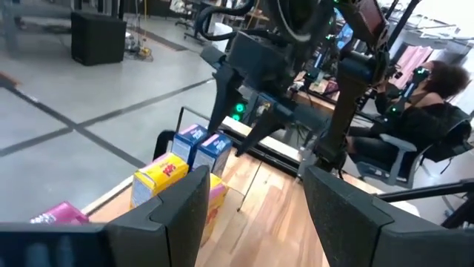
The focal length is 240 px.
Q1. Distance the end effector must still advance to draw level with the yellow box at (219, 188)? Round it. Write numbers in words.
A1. twenty centimetres

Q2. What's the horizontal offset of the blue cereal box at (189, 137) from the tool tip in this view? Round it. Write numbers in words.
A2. left ten centimetres

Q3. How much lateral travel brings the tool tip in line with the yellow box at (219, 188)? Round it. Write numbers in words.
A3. left four centimetres

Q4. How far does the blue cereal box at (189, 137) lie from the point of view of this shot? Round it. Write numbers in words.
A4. forty-four centimetres

